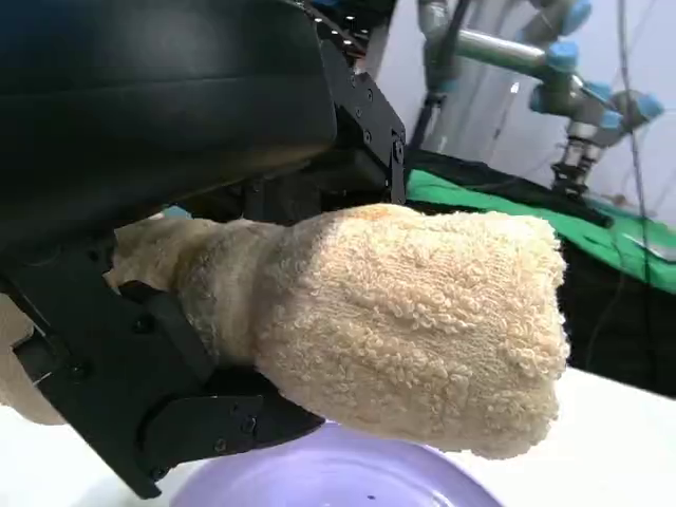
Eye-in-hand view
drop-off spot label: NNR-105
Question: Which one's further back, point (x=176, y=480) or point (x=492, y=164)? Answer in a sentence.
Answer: It would be point (x=492, y=164).

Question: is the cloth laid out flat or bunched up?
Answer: bunched up

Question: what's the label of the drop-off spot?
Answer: NNR-105

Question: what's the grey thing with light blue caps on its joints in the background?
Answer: it looks like a robot arm.

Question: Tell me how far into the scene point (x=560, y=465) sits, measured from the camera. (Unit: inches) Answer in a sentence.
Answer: It's about 12.6 inches away.

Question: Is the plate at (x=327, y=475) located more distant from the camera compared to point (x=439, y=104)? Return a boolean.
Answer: False

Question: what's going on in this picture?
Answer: a black robot gripper is holding a bunched-up beige terry cloth above a light purple round dish on a white surface, with a robot arm in the background.

